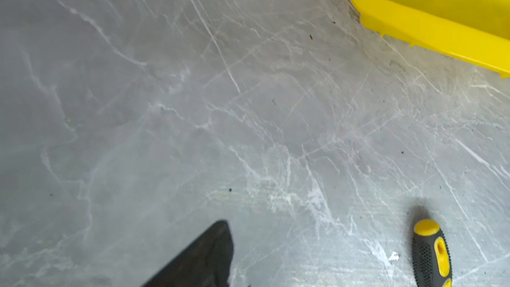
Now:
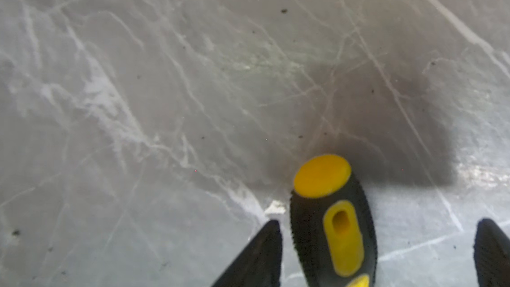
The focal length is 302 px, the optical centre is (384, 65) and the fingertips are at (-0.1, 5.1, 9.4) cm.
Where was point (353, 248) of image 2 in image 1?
[446, 262]
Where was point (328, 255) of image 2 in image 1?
[436, 264]
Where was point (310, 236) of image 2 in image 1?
[426, 256]
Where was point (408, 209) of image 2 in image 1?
[460, 251]
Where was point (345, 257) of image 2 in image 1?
[443, 266]
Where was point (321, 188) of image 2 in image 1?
[430, 231]
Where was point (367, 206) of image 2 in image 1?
[446, 245]
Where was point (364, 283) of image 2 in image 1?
[449, 284]
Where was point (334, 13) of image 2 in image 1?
[423, 152]
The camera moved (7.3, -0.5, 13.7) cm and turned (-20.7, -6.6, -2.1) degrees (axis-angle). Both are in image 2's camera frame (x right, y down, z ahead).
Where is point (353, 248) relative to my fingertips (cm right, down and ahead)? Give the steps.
In image 1: (446, 262)
Lens distortion: small
With the camera's turn undone = (446, 262) rotated by (20.7, 6.6, 2.1) degrees = (467, 137)
Parallax in x = 467 − 353 = 114 px
Pixels from centre = 467 − 384 = 83 px
Depth = (focal length × move right − pixels from centre × move ahead) ÷ parallax = (302 × 7.3 − 83 × 13.7) ÷ 114 = (2204.6 − 1137.1) ÷ 114 = 1067.5 ÷ 114 = 9.4 cm
Right of the camera ≈ -0.9 cm
Down from the camera ≈ 5.4 cm
Offset = (right, down, depth) − fingertips = (-0.9, 5.4, 9.4) − (-0.1, 5.1, 9.4) = (-0.8, 0.3, 0.0) cm
Between the fingers? yes
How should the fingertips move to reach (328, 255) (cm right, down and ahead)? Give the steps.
In image 1: (436, 264)
Lens distortion: small
With the camera's turn undone = (436, 264) rotated by (20.7, 6.6, 2.1) degrees = (458, 138)
Parallax in x = 458 − 328 = 130 px
Pixels from centre = 458 − 384 = 74 px
Depth = (focal length × move right − pixels from centre × move ahead) ÷ parallax = (302 × 7.3 − 74 × 13.7) ÷ 130 = (2204.6 − 1013.8) ÷ 130 = 1190.8 ÷ 130 = 9.2 cm
Right of the camera ≈ -1.7 cm
Down from the camera ≈ 5.4 cm
Offset = (right, down, depth) − fingertips = (-1.7, 5.4, 9.2) − (-0.1, 5.1, 9.4) = (-1.6, 0.3, -0.2) cm
Between the fingers? yes
